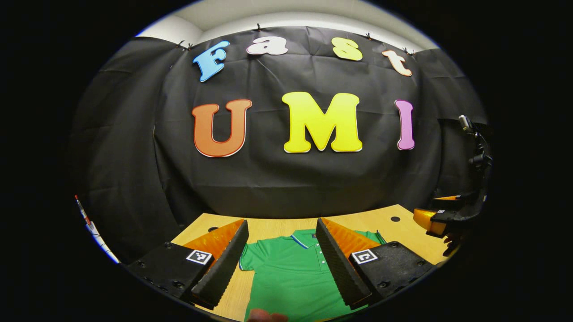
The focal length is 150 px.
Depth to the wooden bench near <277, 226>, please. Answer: 55.3 cm.
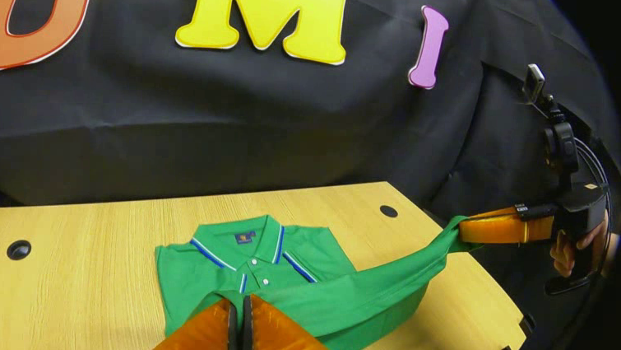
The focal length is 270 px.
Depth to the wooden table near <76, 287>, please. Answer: 22.6 cm.
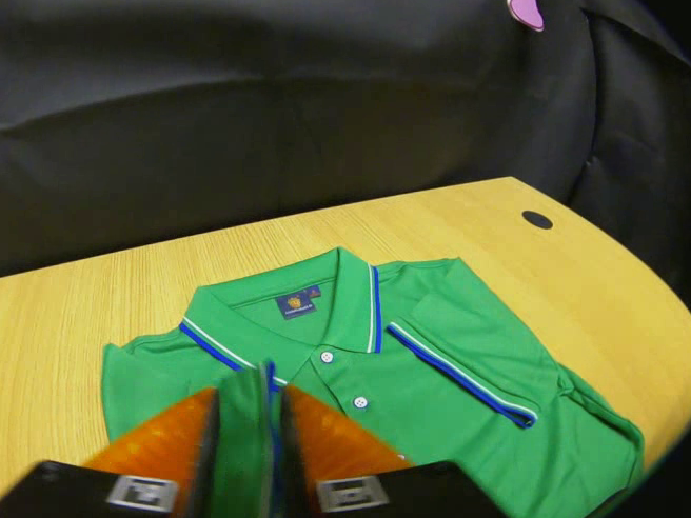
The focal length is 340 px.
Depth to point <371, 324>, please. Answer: 25.5 cm.
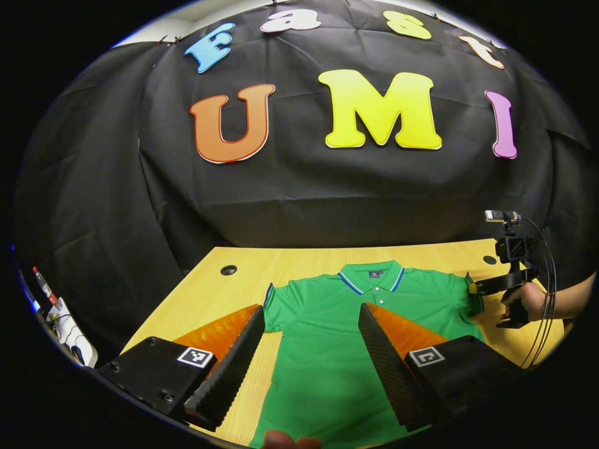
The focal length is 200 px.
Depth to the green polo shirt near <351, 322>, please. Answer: 33.2 cm.
